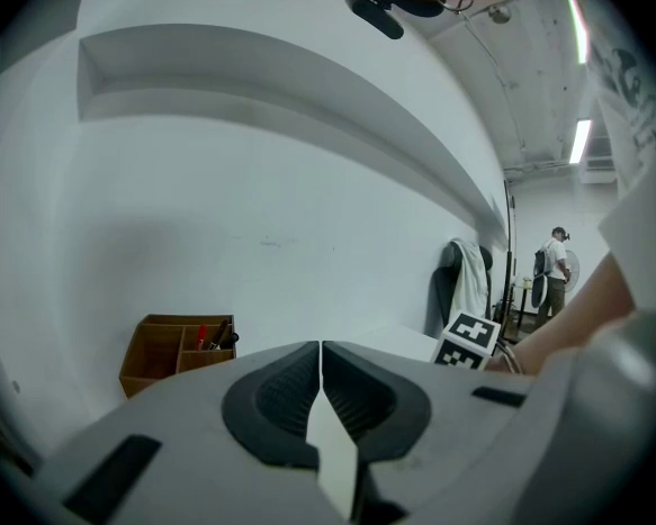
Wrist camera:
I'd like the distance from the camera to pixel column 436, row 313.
34.8 inches from the camera.
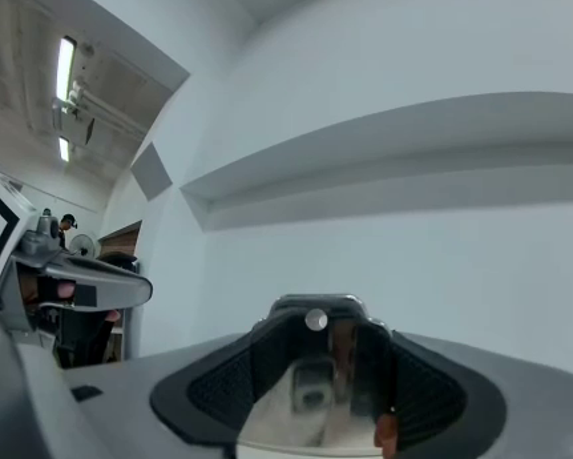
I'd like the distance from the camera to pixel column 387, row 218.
16.7 inches from the camera.
